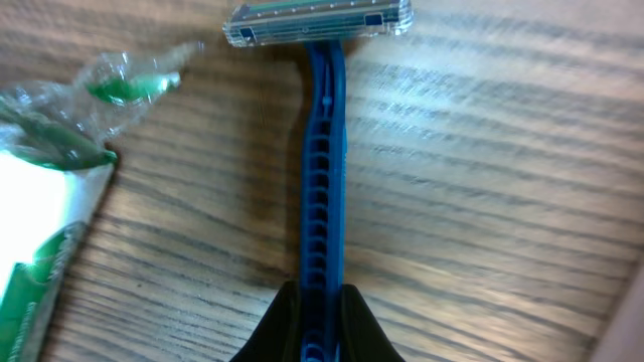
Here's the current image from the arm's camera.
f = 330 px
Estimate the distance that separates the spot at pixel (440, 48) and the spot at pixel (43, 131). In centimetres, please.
10.5 centimetres

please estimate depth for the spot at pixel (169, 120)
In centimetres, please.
9.2 centimetres

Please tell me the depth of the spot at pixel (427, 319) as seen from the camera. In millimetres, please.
106 millimetres

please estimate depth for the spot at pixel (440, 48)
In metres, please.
0.091 metres

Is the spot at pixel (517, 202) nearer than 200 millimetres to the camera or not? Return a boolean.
true

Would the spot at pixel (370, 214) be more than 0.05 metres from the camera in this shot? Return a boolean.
true

